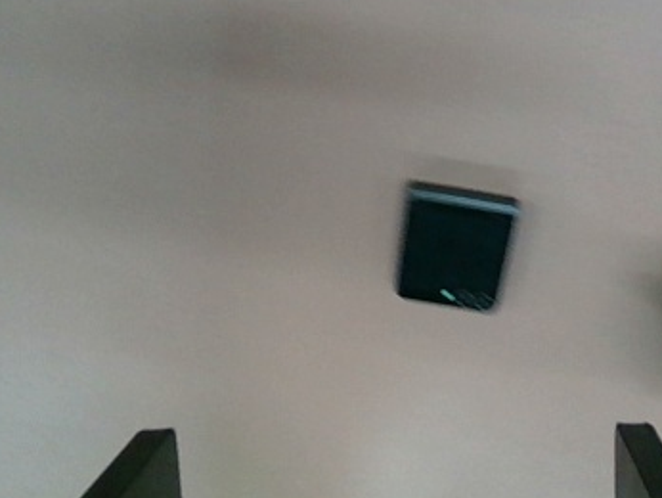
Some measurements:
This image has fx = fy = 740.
Q: Tell me the distance between the camera and pixel (4, 102).
[1] 76.0 centimetres
[2] 50.8 centimetres
[3] 33.9 centimetres
A: [2]
Q: Depth of pixel (18, 152) from the viewer?
[1] 88.7 centimetres
[2] 252.2 centimetres
[3] 52.6 centimetres
[4] 149.5 centimetres
A: [3]
Q: please estimate depth for pixel (305, 16)
[1] 43.3 centimetres
[2] 26.5 centimetres
[3] 16.2 centimetres
[4] 70.8 centimetres
A: [1]
Q: dist pixel (425, 397) to pixel (305, 16)?
[1] 14.0 centimetres
[2] 60.9 centimetres
[3] 127.4 centimetres
[4] 29.2 centimetres
A: [4]
Q: Depth to pixel (121, 364), please.
[1] 6.8 centimetres
[2] 29.2 centimetres
[3] 60.6 centimetres
[4] 14.0 centimetres
A: [3]
Q: Depth reading at pixel (88, 225)?
[1] 54.5 centimetres
[2] 111.2 centimetres
A: [1]
Q: Taking depth into account, what's the distance between pixel (4, 102) and pixel (88, 225)?
[1] 4.9 centimetres
[2] 9.7 centimetres
A: [2]
